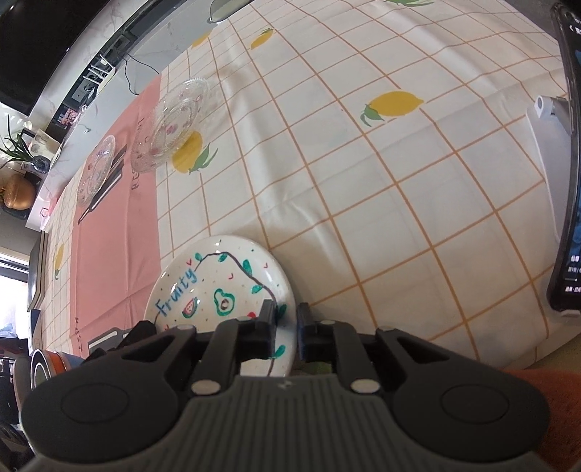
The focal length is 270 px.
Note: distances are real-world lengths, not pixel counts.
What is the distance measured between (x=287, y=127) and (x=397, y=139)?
0.097 metres

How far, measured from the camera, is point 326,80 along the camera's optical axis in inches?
8.54

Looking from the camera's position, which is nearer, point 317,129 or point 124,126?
point 317,129

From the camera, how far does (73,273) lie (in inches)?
14.83

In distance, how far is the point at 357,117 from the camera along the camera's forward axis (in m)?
0.191

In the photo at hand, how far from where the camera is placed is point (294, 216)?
193mm

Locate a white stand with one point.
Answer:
[564,181]

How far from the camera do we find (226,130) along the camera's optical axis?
258 millimetres

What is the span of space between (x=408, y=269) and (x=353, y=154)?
0.297 feet

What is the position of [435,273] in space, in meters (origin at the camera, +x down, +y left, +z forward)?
(0.017, -0.086, 0.140)

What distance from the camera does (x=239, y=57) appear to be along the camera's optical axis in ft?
0.970

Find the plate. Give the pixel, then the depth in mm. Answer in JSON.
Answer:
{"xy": [217, 286], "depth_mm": 189}

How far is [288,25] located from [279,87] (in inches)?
5.40

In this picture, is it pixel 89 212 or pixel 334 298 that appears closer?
pixel 334 298

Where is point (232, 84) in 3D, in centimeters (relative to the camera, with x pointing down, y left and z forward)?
(-18.9, 6.4, 28.0)

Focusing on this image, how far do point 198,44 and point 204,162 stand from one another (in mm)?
318

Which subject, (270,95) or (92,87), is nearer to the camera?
(270,95)

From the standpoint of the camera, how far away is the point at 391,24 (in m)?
0.201

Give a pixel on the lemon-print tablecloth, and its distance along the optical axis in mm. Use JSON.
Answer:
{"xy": [363, 181], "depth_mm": 176}

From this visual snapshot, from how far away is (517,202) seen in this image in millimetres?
123
